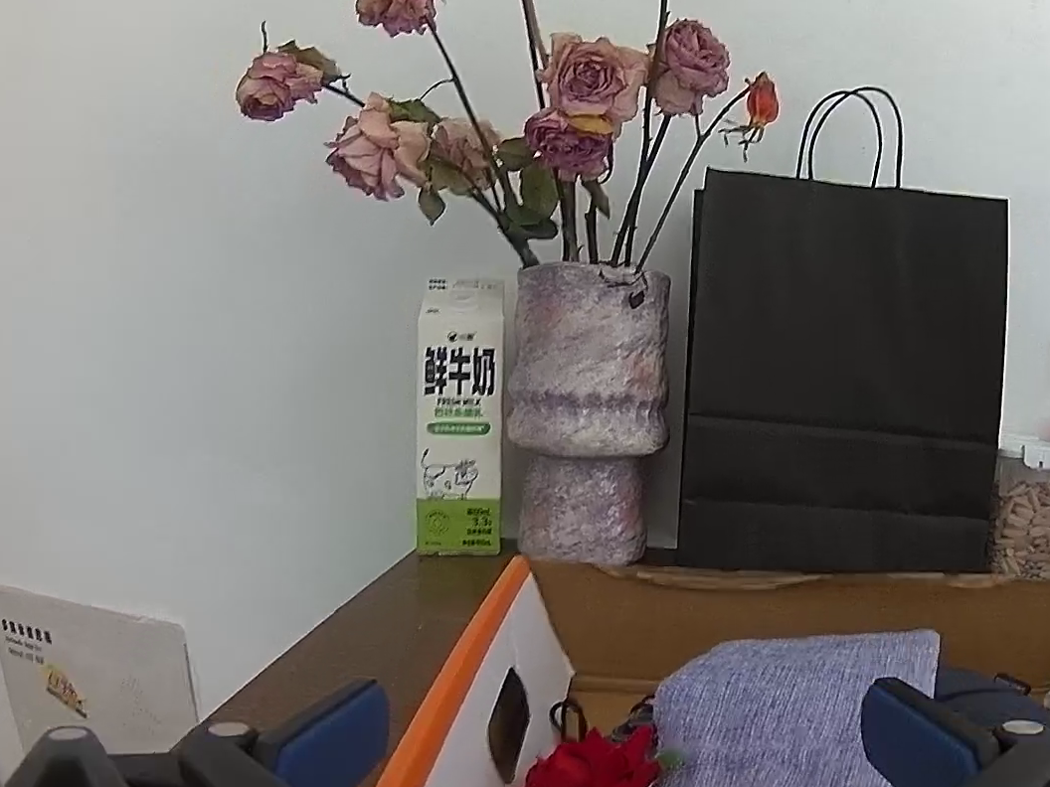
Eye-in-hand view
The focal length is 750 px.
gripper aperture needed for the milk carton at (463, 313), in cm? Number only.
6.9

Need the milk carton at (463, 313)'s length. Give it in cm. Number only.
23.0

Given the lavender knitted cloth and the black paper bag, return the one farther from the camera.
black paper bag

